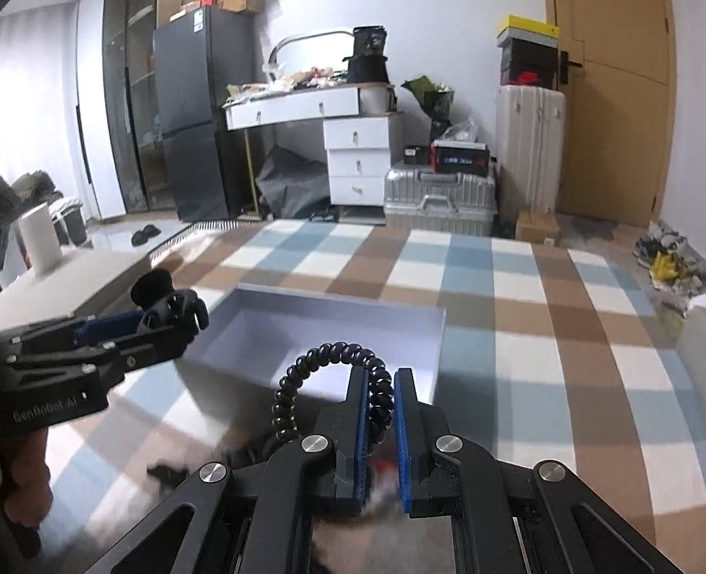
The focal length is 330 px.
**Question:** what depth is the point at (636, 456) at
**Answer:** about 155 mm

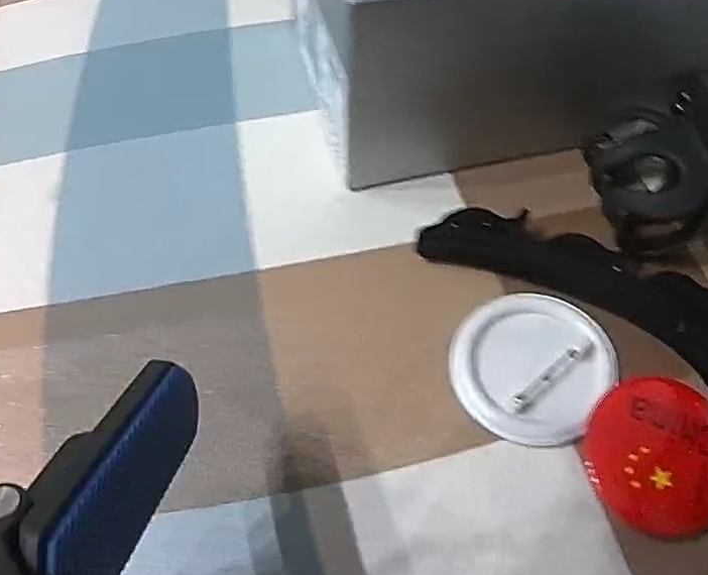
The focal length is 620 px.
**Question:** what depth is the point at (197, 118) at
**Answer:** about 207 mm

